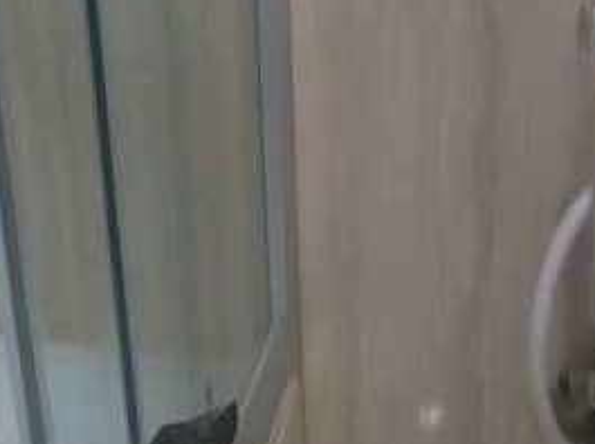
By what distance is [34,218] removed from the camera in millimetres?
386

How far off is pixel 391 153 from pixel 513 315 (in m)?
0.188

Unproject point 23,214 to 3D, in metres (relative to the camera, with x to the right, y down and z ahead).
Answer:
(-0.133, -0.003, 0.375)

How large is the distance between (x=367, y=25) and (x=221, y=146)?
187 millimetres

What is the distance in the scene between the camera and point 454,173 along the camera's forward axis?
0.762 m

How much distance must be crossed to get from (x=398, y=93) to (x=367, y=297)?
0.565ft

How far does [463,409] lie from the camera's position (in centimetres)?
80.4

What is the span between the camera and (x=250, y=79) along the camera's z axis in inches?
28.55

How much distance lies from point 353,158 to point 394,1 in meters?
0.132

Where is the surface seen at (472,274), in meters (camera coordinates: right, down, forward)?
(0.190, 0.042, 0.775)

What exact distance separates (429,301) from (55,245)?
0.477m

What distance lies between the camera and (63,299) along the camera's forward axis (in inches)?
16.24

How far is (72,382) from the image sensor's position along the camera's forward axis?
16.83 inches

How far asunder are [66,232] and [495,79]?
0.482 m

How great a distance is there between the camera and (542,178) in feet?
2.443

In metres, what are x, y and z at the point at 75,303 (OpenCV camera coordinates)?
(-0.121, 0.033, 0.420)

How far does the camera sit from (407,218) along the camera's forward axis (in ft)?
2.558

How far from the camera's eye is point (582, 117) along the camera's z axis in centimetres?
72.6
